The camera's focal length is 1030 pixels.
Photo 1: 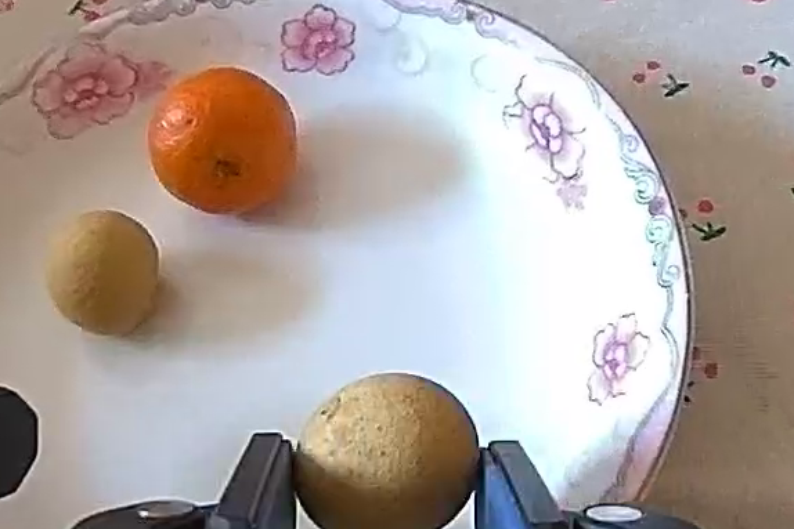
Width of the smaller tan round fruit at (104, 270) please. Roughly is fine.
1 inch
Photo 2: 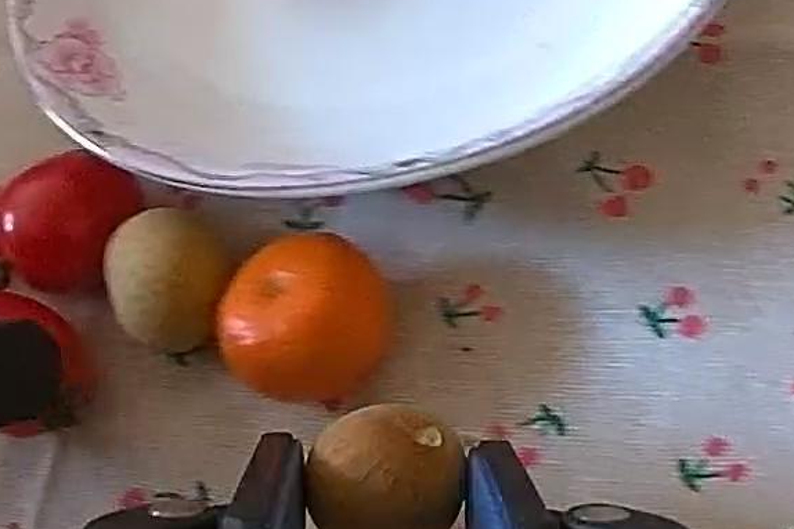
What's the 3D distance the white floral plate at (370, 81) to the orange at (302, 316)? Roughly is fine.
3 inches
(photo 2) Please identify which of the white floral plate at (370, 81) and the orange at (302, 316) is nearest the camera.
The orange
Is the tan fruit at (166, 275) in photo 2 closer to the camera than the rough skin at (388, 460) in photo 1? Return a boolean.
False
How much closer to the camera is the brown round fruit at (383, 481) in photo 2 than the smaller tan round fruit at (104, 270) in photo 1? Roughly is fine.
4 inches
